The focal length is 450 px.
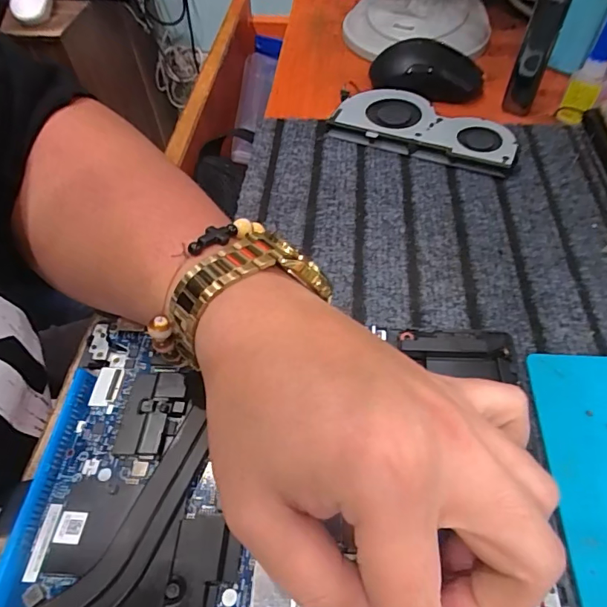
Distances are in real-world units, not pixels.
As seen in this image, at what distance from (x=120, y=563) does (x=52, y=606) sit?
0.027 meters

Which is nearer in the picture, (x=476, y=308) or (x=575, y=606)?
(x=575, y=606)

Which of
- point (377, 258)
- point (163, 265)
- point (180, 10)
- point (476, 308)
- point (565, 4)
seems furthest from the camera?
point (180, 10)

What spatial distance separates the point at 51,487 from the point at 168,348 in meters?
0.085

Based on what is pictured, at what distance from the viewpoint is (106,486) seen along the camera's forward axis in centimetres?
21.0

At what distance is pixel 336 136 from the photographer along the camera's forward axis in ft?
1.256

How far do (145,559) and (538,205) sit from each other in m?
0.329

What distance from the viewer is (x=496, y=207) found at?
326 millimetres

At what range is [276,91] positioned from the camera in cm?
44.6

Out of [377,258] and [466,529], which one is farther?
[377,258]

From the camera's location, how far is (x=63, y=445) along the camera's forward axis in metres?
0.224

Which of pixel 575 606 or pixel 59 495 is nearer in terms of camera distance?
pixel 575 606

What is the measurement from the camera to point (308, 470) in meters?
0.135

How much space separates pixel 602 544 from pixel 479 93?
0.383 m

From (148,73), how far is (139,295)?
1.190 m

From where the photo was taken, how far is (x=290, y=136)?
38.6 centimetres

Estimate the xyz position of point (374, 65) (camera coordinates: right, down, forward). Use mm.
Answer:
(69, -227, 439)

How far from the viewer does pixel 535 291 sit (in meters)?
0.280

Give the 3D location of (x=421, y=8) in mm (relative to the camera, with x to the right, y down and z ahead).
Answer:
(123, -303, 474)

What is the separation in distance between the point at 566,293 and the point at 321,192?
0.596 ft

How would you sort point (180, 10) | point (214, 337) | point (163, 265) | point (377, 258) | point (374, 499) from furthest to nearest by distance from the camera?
point (180, 10) → point (377, 258) → point (163, 265) → point (214, 337) → point (374, 499)

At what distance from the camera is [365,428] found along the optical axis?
0.433 feet

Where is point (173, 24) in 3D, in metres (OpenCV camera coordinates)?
(-0.321, -0.694, 1.182)
